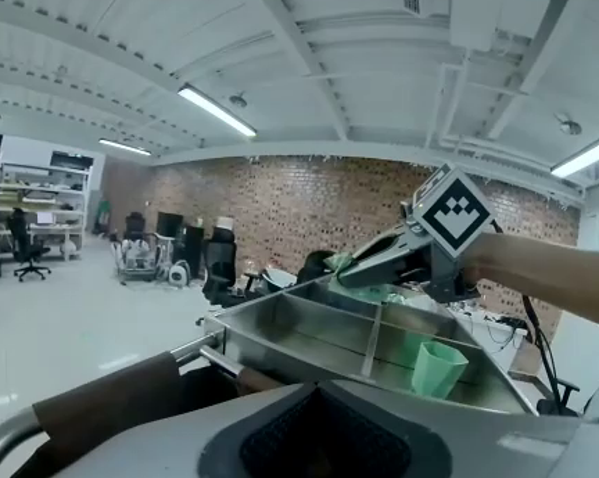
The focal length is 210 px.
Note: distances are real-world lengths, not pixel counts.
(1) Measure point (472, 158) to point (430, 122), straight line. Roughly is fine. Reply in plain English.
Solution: That's roughly 1.0m.
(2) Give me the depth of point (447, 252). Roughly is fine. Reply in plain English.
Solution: 0.2m.
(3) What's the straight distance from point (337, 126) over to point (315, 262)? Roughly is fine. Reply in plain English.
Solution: About 1.8m.
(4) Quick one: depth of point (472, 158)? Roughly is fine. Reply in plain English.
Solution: Its depth is about 2.1m.
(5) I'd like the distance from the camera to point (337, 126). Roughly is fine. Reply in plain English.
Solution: Somewhere near 2.5m.
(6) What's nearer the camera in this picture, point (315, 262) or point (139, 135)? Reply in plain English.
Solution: Going with point (315, 262).
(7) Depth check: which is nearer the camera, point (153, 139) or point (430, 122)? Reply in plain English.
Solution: Pretty sure it's point (430, 122).
